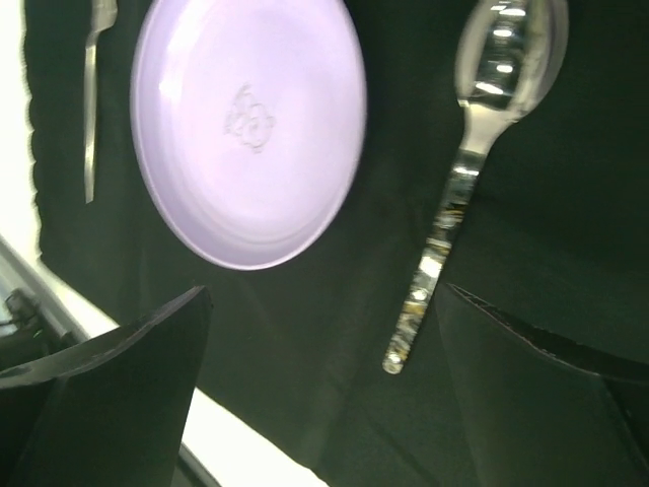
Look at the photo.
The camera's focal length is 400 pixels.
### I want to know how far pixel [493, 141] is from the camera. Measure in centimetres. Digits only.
20.0

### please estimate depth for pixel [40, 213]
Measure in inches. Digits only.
20.0

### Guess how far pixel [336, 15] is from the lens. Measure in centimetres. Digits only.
21.7

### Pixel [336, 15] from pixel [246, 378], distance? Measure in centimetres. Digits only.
28.2

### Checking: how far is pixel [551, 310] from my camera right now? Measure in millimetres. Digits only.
202

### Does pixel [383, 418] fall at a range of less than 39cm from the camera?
yes

